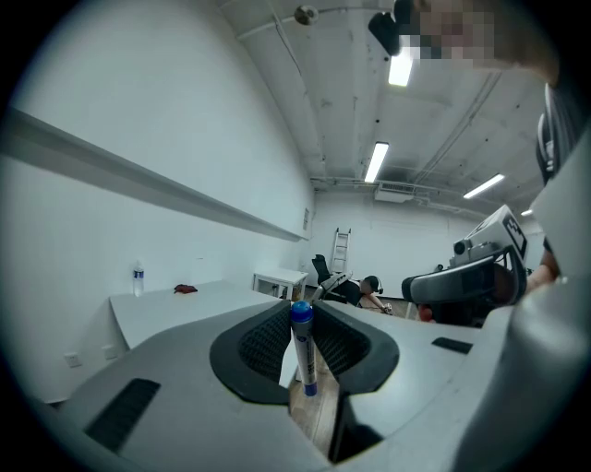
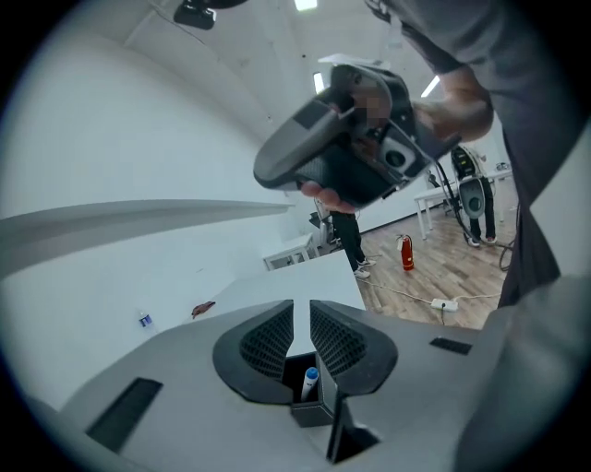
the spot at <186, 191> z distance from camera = 0.7 metres
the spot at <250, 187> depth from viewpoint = 1.6 metres
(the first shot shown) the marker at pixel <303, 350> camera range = 0.1 metres
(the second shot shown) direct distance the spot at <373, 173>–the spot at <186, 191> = 1.0 metres
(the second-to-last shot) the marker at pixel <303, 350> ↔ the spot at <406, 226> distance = 4.3 metres
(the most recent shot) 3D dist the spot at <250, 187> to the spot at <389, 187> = 1.6 metres
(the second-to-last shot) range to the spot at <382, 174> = 2.8 metres
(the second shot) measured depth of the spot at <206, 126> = 1.0 metres
